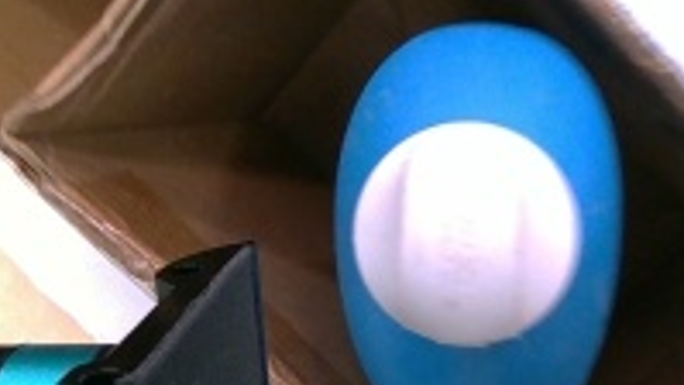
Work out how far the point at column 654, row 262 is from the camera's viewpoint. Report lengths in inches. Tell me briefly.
It's roughly 10.8 inches from the lens.

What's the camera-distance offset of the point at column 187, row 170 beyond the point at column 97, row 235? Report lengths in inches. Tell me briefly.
2.1 inches.

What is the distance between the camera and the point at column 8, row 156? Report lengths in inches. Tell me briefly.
About 5.9 inches.

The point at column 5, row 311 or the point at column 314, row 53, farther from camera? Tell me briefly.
The point at column 5, row 311 lies farther out.

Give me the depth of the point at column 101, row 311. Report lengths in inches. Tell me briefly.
13.2 inches.

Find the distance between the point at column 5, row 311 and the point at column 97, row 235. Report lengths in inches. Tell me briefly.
About 9.4 inches.

